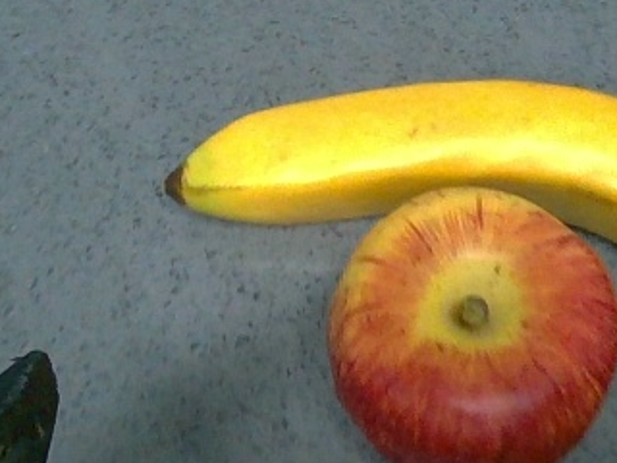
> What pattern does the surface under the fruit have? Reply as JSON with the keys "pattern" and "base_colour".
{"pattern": "speckled", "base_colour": "grey"}
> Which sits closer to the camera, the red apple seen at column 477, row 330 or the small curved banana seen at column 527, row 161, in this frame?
red apple
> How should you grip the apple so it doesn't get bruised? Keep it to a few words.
Gently, around its sides
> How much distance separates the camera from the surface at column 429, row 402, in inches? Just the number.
6.3
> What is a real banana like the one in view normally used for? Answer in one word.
Eating
